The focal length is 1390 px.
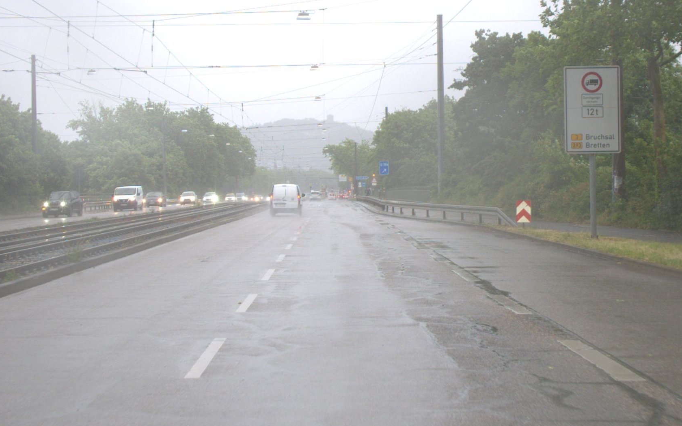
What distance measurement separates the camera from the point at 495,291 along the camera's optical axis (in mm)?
20519

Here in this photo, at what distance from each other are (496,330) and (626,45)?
96.5ft

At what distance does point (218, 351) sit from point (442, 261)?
16.3 m

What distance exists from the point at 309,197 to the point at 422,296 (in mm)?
56553

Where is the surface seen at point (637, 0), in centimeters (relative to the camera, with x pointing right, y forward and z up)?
(901, 4223, 644)

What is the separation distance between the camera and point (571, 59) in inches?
1664

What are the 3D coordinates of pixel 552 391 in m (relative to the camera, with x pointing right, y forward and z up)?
(1.58, 10.40, -1.33)

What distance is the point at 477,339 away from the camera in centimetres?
1397

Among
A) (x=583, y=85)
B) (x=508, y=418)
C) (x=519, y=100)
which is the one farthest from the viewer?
(x=519, y=100)

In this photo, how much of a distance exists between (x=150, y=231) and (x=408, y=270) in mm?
11448

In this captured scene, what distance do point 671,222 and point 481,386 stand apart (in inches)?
1427

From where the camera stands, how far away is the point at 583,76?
37696 mm

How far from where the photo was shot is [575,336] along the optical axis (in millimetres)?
14650

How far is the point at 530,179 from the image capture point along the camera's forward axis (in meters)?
64.6

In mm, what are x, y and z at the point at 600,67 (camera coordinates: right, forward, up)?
(7026, 37602, 3921)

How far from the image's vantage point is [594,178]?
194 feet

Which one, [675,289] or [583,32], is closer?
[675,289]

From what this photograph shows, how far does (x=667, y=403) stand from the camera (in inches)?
398

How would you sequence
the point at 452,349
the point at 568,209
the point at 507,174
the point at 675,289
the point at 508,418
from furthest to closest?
the point at 507,174
the point at 568,209
the point at 675,289
the point at 452,349
the point at 508,418

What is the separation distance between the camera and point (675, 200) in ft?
150

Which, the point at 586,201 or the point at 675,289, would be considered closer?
the point at 675,289

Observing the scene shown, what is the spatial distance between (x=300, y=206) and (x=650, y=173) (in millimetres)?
28701

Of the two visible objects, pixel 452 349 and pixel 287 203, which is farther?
pixel 287 203
